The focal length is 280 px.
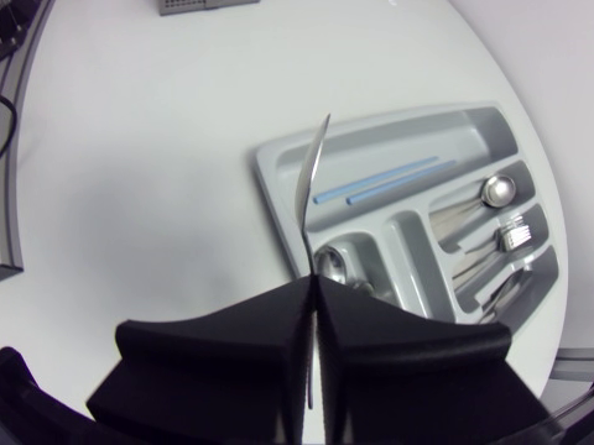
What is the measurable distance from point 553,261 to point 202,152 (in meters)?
0.480

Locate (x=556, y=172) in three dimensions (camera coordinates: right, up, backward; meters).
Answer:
(0.587, 0.106, -0.429)

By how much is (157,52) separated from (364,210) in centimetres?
29.3

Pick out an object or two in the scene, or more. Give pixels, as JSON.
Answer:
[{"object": "spoon", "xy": [308, 188]}]

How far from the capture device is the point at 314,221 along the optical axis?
0.255m

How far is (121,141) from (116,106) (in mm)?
45

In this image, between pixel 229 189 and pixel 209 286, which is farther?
pixel 229 189

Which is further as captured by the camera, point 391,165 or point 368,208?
point 391,165

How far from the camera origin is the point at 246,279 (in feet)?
0.757

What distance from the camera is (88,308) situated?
18.8cm

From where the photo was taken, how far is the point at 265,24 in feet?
0.974

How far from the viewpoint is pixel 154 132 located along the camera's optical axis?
235 mm

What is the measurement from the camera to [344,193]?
0.878ft

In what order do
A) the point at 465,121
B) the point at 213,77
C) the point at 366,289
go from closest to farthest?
the point at 366,289 < the point at 213,77 < the point at 465,121

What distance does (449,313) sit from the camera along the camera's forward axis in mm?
229

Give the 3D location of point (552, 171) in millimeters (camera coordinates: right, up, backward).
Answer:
(578, 109, -435)

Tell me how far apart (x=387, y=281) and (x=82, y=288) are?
0.877 feet

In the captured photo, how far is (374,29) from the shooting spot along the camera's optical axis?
1.147 feet
